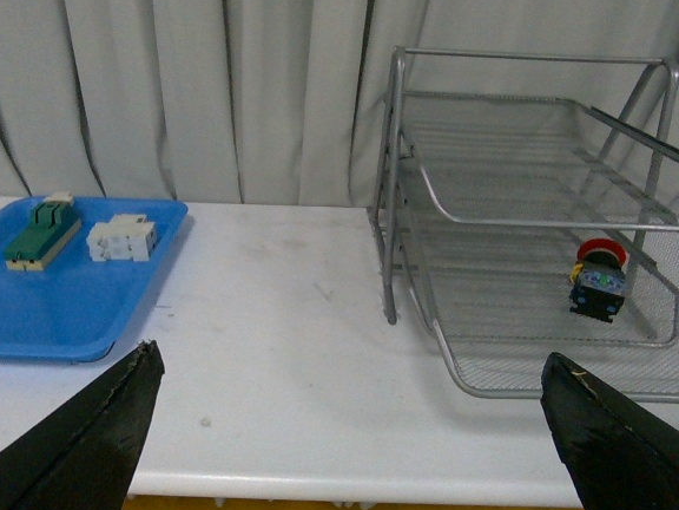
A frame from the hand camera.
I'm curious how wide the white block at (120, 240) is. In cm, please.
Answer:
8.7 cm
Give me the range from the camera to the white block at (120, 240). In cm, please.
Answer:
60.5 cm
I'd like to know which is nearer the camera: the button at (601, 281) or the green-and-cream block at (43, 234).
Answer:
The button
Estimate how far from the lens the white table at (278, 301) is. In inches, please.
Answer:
21.4 in
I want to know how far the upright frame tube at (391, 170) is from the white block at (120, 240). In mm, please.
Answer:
352 mm
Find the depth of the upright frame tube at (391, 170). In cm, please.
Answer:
50.8 cm
